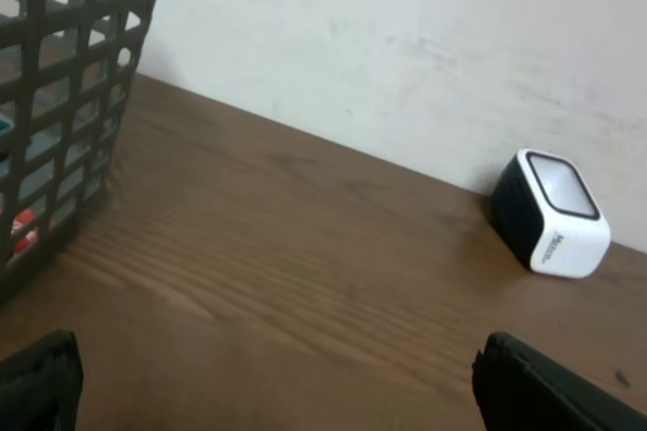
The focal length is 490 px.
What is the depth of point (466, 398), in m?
0.327
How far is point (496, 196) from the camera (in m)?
0.565
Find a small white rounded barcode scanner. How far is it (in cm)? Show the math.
Pixel: (550, 223)
Edge pixels: (509, 164), (591, 271)
Size in pixels = √((591 - 509)² + (271 - 164)²) = 135 px
True size ≈ 13.6 cm
Distance from the camera = focal length × true size / size in pixels = 490 × 13.6 / 135 = 49.4 cm
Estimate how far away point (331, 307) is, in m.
0.365
